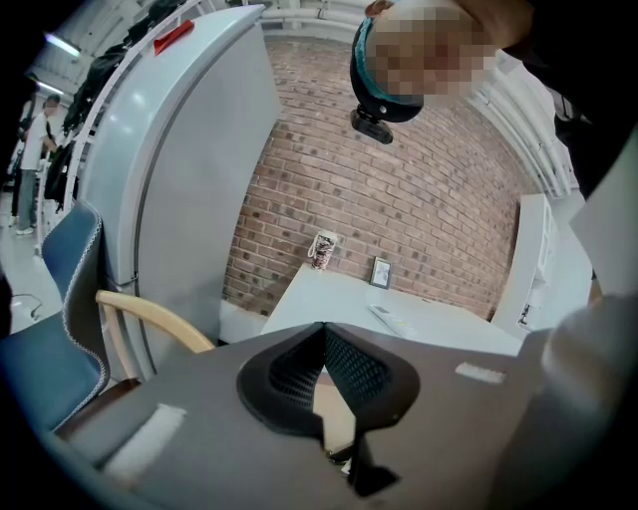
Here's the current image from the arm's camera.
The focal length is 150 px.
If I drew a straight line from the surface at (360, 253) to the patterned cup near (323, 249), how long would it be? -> 0.228 metres
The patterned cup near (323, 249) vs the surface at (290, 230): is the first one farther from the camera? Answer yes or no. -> No
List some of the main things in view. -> Blue chair, table, black gripper, framed picture, patterned container, people
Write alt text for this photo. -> A fisheye view shows a black gripper over a grey surface, with a blue chair to the left and a person wearing head-mounted gear leaning in.
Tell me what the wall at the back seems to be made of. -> The back wall seems to be made of brick.
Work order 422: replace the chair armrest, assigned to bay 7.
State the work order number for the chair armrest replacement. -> The work order number is 422.
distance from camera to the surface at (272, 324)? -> 0.224 metres
